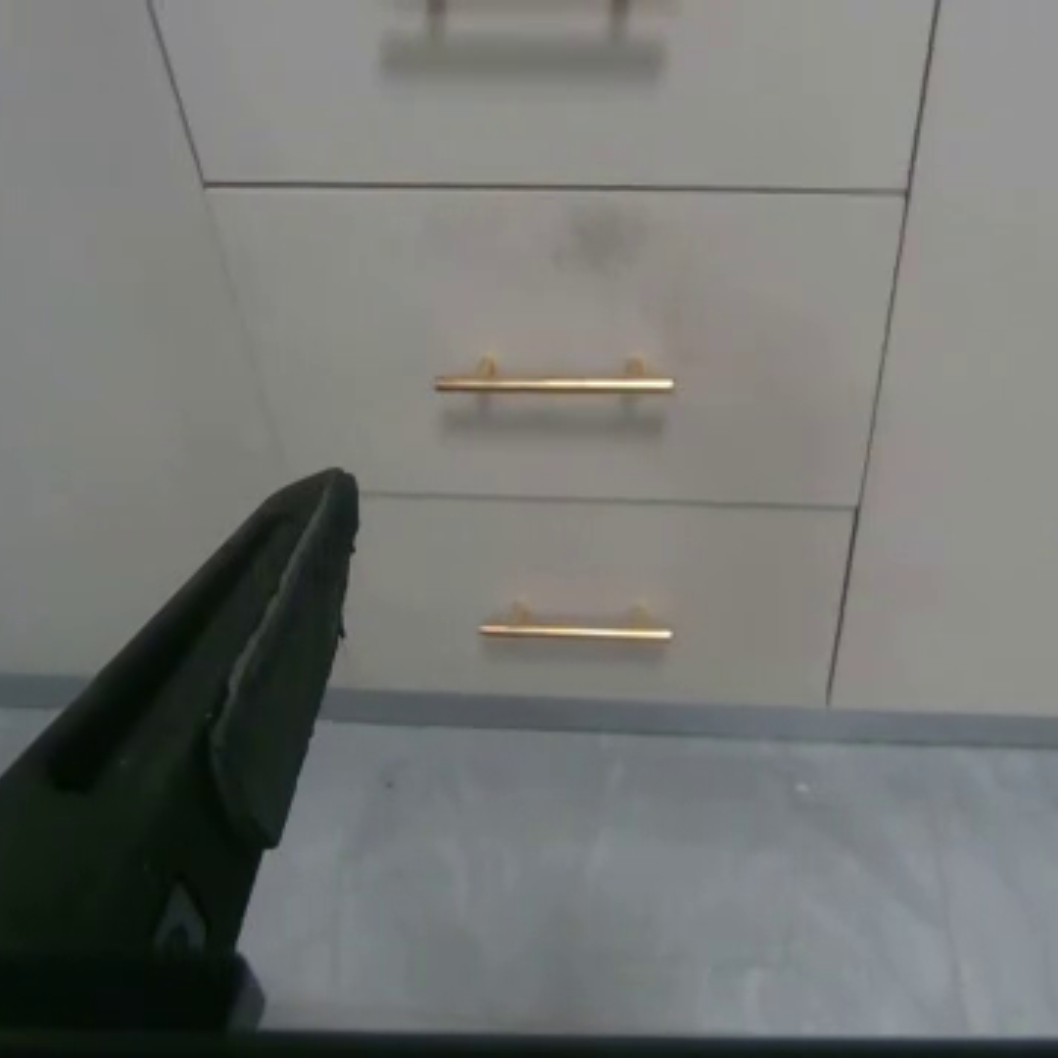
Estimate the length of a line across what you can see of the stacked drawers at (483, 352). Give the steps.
True span ≈ 40.9 cm
Opposite edges: (257, 352), (877, 352)
Span in pixels = 877 - 257 = 620 px
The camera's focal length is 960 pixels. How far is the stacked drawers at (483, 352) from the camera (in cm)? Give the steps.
Depth = focal length * true span / span in pixels = 960 * 40.9 / 620 = 63.3 cm
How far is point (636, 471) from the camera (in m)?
0.692
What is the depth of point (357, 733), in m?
0.872
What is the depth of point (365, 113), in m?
0.530
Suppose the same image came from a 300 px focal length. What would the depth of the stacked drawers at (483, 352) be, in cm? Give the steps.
Depth = focal length * true span / span in pixels = 300 * 40.9 / 620 = 19.8 cm
